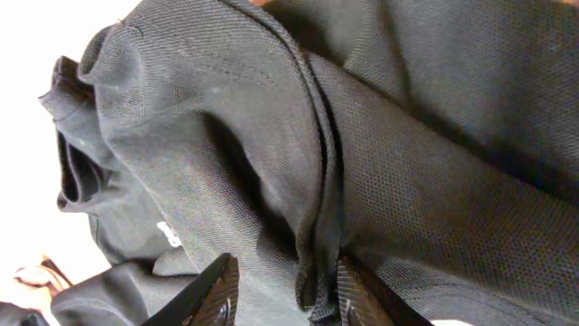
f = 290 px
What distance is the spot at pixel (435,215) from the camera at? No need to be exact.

77 mm.

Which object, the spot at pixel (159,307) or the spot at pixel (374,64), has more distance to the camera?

The spot at pixel (159,307).

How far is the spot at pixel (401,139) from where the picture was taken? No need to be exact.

83 mm.

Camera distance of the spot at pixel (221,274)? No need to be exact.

78 mm.

